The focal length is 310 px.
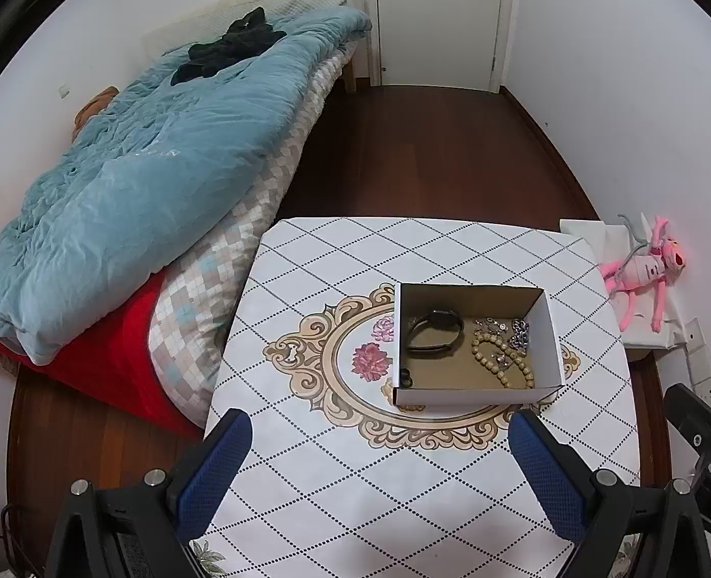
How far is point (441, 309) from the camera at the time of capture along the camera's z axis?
367 mm

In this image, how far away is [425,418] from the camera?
1.048ft

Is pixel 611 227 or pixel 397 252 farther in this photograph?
pixel 611 227

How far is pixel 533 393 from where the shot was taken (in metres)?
0.27

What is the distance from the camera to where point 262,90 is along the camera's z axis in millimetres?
582

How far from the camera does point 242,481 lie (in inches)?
11.57

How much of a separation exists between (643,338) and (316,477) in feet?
2.77

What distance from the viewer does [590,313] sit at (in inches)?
14.32

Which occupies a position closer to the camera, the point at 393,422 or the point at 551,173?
the point at 393,422

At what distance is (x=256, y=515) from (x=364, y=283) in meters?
0.33

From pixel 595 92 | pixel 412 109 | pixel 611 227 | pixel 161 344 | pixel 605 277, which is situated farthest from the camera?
pixel 412 109

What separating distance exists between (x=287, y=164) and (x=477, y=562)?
0.77 m

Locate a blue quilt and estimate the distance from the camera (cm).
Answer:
[136,177], 37.8 cm

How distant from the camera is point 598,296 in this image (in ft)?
1.24

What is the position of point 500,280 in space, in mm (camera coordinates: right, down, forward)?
(204, -15, 411)

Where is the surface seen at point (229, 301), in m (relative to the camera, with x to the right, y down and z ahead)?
(-0.200, 0.017, 0.469)

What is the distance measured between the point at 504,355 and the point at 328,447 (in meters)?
0.23

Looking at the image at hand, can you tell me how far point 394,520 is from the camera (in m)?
0.26
